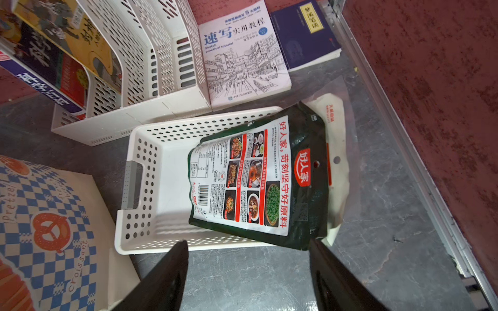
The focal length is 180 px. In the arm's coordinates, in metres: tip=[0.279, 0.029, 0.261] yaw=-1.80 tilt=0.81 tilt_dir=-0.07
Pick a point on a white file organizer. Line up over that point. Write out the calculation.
White file organizer: at (149, 30)
Where the gripper would land: (265, 230)
Offset right in the image ~ -0.231 m
Offset up in the image ~ 0.362 m
Image right, in the arm's axes = (cos(yaw), sin(yaw)) = (cos(-1.80), sin(-1.80)) = (-0.227, -0.974)
Image up, in the arm's axes = (-sin(yaw), cos(yaw)) = (0.974, -0.227)
Move = offset right * image right + offset up * image up = -0.231 * (-0.227, -0.974) + 0.362 * (0.974, -0.227) = (0.405, 0.143) m
Target = tip + move = (0.279, 0.029) + (0.405, 0.143) = (0.684, 0.172) m
Distance to move = sqrt(0.405**2 + 0.143**2) = 0.430 m
Lined up already (within 0.02 m)? 0.430 >= 0.02, so no
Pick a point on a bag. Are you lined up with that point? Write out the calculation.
Bag: at (258, 177)
Where the gripper would land: (265, 230)
Offset right in the image ~ -0.010 m
Offset up in the image ~ 0.073 m
Image right, in the arm's axes = (cos(yaw), sin(yaw)) = (cos(-1.80), sin(-1.80)) = (-0.227, -0.974)
Image up, in the arm's axes = (-sin(yaw), cos(yaw)) = (0.974, -0.227)
Move = offset right * image right + offset up * image up = -0.010 * (-0.227, -0.974) + 0.073 * (0.974, -0.227) = (0.073, -0.007) m
Target = tip + move = (0.279, 0.029) + (0.073, -0.007) = (0.352, 0.022) m
Distance to move = sqrt(0.073**2 + (-0.007)**2) = 0.073 m
Lined up (within 0.02 m)? 0.073 >= 0.02, so no
